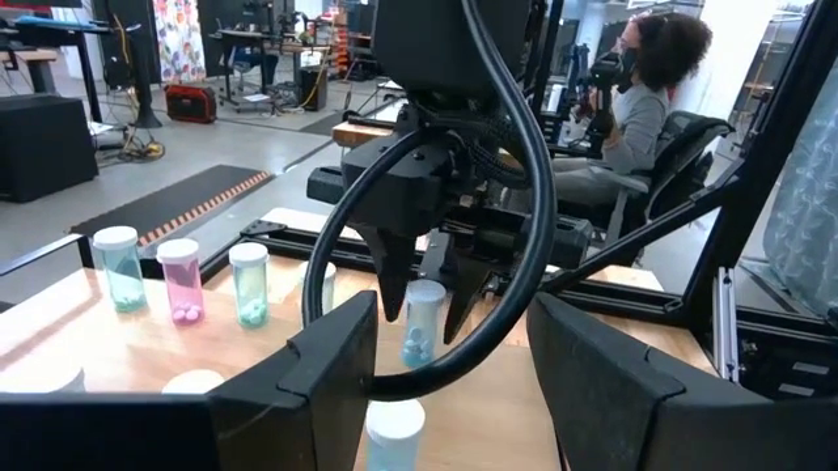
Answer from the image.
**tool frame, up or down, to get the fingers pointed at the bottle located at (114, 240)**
down

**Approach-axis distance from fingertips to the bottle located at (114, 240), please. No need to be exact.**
approx. 7 inches

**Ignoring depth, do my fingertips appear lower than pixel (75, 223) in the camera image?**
yes

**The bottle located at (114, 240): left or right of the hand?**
left

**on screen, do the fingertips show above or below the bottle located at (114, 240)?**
below

